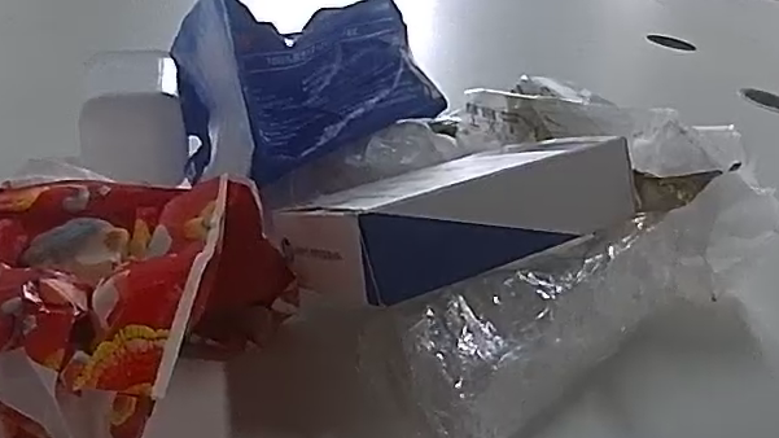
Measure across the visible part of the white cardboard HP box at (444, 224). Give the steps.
Actual size ≈ 13.2 cm
Opposite edges: (294, 269), (630, 169)
Apparent size = √((630 − 294)² + (269 − 169)²) = 351 px
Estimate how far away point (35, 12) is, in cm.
76.6
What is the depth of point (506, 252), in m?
0.262
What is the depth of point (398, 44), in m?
0.392
